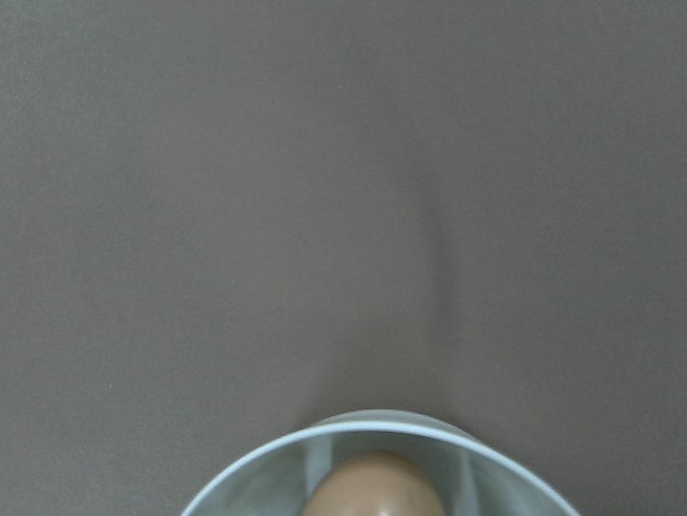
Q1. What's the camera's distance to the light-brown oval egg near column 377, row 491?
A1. From where the picture was taken, the light-brown oval egg near column 377, row 491 is about 135 millimetres away.

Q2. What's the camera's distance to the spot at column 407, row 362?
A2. From where the picture was taken, the spot at column 407, row 362 is about 166 millimetres away.

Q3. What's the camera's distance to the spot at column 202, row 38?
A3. From where the picture was taken, the spot at column 202, row 38 is about 170 millimetres away.

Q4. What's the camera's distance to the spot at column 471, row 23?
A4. From where the picture was taken, the spot at column 471, row 23 is about 160 millimetres away.

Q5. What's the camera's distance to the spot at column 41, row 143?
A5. From where the picture was taken, the spot at column 41, row 143 is about 178 millimetres away.

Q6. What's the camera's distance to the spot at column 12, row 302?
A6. From where the picture was taken, the spot at column 12, row 302 is about 181 millimetres away.

